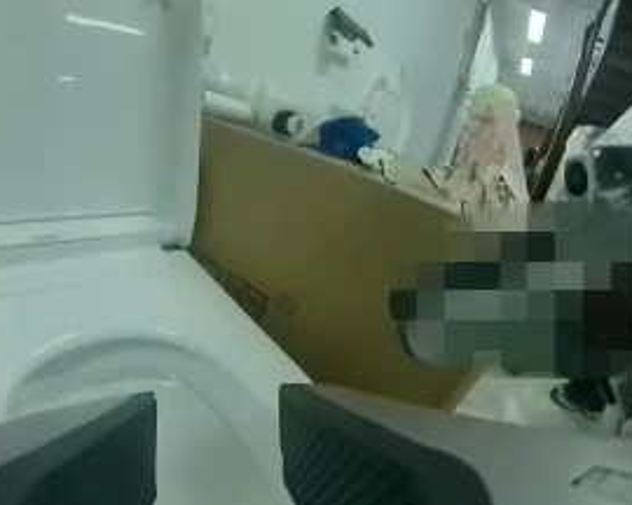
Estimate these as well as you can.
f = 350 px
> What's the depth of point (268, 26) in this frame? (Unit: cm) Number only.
92.4
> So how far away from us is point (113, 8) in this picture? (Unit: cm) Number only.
31.1
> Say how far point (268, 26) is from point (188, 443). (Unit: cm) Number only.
105.5
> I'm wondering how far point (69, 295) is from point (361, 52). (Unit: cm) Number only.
152.1
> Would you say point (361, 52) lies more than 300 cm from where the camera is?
nope
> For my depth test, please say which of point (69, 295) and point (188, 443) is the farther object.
point (188, 443)
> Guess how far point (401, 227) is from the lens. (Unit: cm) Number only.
37.9
